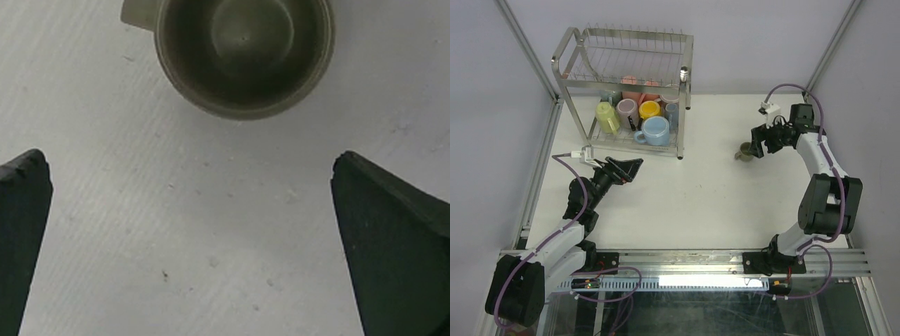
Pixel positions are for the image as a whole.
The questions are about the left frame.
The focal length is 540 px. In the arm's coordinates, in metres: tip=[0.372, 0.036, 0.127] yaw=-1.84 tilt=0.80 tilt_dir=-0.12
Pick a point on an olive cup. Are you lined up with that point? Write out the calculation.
Olive cup: at (243, 29)
Going straight down, the gripper lands at: (229, 115)
Offset right in the image ≈ 0.008 m
Offset up in the image ≈ 0.039 m
Image right, in the arm's axes = (cos(yaw), sin(yaw)) = (cos(-1.84), sin(-1.84)) = (-0.266, -0.964)
Image up, in the arm's axes = (-sin(yaw), cos(yaw)) = (0.964, -0.266)
Move = offset right * image right + offset up * image up = 0.008 * (-0.266, -0.964) + 0.039 * (0.964, -0.266) = (0.035, -0.018) m
New position = tip + move = (0.372, 0.036) + (0.035, -0.018) = (0.407, 0.018) m
Length of the move = sqrt(0.035^2 + (-0.018)^2) = 0.039 m
Lined up (within 0.02 m)? 0.039 >= 0.02, so no
